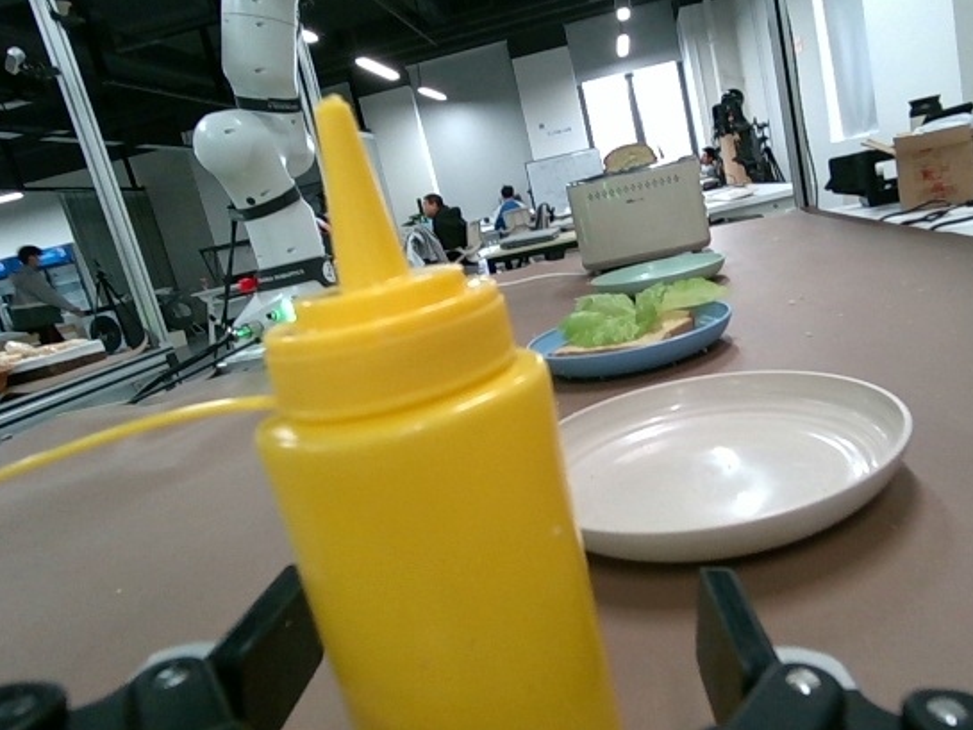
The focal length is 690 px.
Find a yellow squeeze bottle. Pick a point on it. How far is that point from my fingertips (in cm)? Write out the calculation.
Where the fingertips would meet: at (515, 586), depth ≈ 16.4 cm
Yellow squeeze bottle: at (411, 448), depth ≈ 9.0 cm
Forward = object depth − fingertip depth = 9.0 − 16.4 = -7.4 cm
Right of the fingertips ≈ -0.9 cm
Down from the fingertips ≈ -4.5 cm
Straight-line distance = √(forward² + right² + down²) = √((-7.4)² + (-0.9)² + (-4.5)²) = 8.7 cm
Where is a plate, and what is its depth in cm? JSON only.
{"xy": [713, 466], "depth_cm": 36.6}
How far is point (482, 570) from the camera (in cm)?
9.6
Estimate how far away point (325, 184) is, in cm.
10.4
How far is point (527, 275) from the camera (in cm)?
155.9
